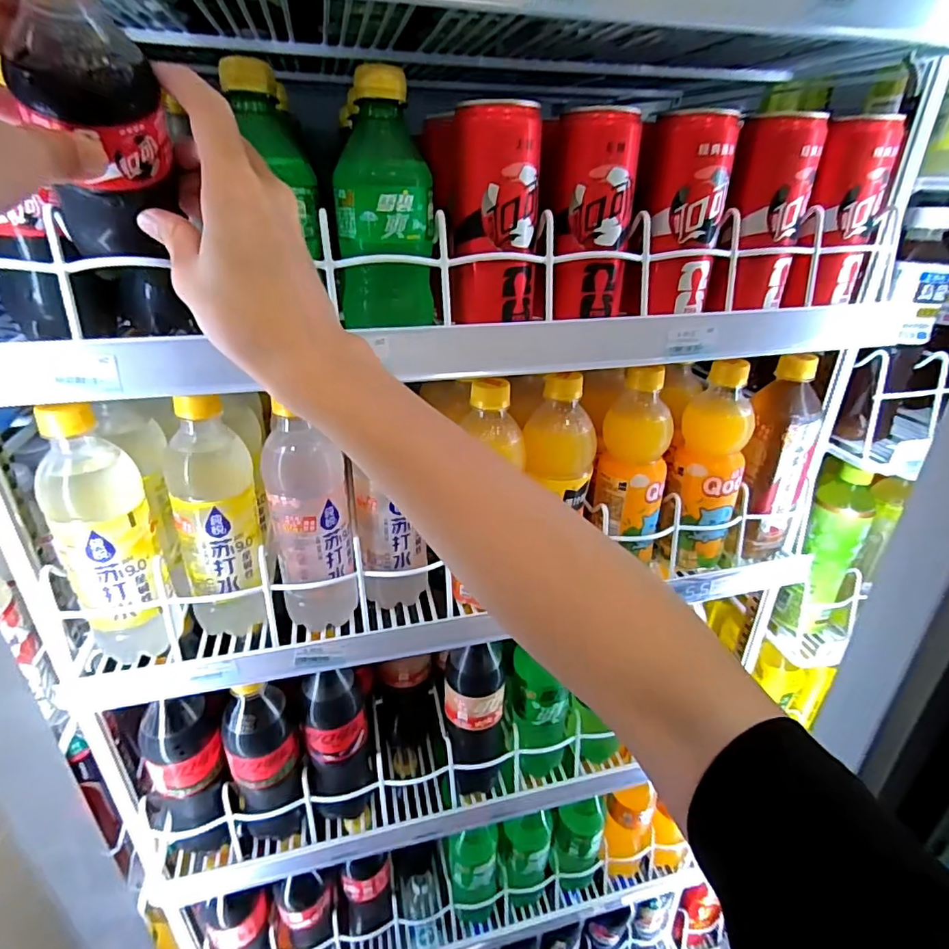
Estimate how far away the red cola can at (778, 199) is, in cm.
40.8
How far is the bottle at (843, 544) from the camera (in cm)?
62.4
